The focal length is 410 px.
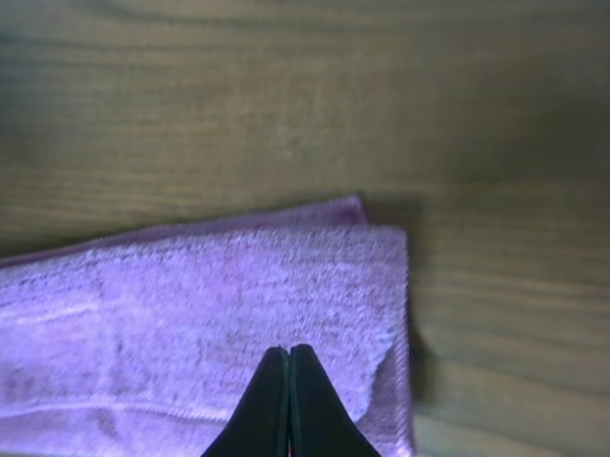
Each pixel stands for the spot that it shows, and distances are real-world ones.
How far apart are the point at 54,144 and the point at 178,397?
0.538ft

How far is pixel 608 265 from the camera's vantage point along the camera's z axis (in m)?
0.16

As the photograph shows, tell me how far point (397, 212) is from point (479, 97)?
6.0cm

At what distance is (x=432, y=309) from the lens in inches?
7.02

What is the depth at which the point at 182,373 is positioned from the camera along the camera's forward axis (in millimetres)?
200

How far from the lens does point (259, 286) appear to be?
7.44 inches

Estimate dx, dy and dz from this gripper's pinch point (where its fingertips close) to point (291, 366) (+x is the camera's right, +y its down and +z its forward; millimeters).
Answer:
(3, -7, -13)

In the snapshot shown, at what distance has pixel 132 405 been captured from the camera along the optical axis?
207 millimetres

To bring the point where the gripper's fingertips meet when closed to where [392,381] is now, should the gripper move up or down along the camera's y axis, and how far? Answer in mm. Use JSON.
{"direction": "down", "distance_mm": 30}

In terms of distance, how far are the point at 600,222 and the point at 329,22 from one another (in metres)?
0.15

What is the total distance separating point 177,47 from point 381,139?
123 millimetres

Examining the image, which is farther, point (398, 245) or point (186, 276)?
point (186, 276)

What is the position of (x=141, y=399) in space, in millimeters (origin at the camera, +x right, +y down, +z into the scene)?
(-83, 87, 206)

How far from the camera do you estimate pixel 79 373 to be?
0.704 feet

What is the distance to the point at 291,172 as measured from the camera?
0.20m

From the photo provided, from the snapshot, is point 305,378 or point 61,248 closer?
point 305,378

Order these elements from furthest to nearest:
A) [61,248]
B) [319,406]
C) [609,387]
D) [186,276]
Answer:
[61,248], [186,276], [609,387], [319,406]

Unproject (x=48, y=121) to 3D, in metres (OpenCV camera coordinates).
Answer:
(-0.154, -0.065, 0.239)

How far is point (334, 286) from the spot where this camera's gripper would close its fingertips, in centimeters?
8.8

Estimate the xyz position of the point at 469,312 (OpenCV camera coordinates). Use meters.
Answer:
(0.068, 0.035, 0.175)

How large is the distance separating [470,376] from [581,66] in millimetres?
134

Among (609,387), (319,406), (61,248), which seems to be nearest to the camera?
(319,406)

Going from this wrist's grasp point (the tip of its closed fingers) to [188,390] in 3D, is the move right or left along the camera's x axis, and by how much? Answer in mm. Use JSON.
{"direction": "left", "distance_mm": 52}

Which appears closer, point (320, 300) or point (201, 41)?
point (320, 300)

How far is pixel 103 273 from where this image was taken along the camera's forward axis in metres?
0.20

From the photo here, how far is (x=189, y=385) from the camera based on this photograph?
0.653 ft
